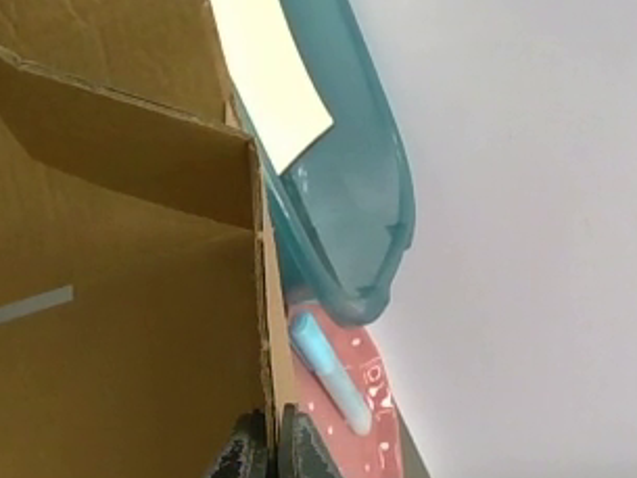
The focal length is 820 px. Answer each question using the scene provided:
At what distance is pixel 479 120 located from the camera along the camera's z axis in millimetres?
647

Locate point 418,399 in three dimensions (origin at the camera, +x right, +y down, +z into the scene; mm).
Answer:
(95, 153, 769)

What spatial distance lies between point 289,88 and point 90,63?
1.337ft

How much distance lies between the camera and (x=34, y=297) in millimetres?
214

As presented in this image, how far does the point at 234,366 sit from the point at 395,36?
1.599 ft

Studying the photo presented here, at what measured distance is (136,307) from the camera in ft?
0.664

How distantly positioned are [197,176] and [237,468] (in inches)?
3.48

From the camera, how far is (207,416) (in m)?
0.190

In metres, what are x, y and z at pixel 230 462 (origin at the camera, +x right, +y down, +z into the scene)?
(-0.012, 0.031, 0.113)

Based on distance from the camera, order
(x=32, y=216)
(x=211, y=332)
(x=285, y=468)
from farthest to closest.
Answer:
(x=32, y=216)
(x=211, y=332)
(x=285, y=468)

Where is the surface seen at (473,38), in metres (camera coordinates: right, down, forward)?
(0.114, -0.147, 0.623)

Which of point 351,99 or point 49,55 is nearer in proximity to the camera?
point 49,55

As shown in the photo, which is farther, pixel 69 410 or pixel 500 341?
pixel 500 341

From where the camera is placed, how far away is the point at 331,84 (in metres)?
0.647

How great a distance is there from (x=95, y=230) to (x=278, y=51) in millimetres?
417

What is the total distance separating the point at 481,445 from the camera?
0.774m

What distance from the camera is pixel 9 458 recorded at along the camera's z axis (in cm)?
20.6

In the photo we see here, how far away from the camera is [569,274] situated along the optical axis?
68.0 centimetres

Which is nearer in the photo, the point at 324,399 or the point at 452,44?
the point at 324,399

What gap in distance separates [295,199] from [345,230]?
0.048 meters

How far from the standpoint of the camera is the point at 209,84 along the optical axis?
0.196 meters

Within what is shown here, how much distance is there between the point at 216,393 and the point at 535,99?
0.497 metres

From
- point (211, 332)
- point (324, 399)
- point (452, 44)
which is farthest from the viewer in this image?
point (452, 44)
